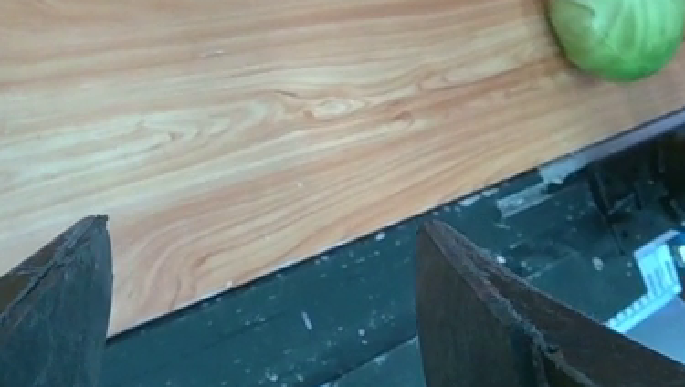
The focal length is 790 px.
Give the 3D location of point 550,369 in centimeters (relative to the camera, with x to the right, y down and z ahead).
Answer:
(2.1, 1.8, 8.4)

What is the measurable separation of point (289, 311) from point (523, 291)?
1.016ft

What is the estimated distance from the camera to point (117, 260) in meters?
0.358

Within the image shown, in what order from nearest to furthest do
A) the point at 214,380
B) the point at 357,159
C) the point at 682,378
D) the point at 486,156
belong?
the point at 682,378 < the point at 214,380 < the point at 357,159 < the point at 486,156

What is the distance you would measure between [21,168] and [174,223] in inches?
3.07

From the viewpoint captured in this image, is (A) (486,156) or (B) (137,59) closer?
(B) (137,59)

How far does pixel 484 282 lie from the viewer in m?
0.113

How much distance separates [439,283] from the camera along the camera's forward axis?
13.1 cm

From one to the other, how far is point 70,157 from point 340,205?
157mm

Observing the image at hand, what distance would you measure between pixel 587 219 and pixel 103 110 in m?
0.360

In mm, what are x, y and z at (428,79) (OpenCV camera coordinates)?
(54, -73, 508)

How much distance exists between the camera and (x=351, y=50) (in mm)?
470

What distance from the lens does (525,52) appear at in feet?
1.885

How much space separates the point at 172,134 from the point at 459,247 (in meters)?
0.279

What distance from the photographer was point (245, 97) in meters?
0.417

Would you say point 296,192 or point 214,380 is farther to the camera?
point 296,192

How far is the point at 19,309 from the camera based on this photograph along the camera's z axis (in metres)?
0.094

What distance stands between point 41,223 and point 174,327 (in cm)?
7.9

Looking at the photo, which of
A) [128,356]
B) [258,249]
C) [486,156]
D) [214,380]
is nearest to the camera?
[128,356]

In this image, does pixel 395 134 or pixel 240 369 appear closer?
pixel 240 369

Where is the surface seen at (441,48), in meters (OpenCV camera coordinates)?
(0.064, -0.096, 0.521)

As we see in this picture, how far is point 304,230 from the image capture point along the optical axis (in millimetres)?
428

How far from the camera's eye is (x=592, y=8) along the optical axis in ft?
1.807
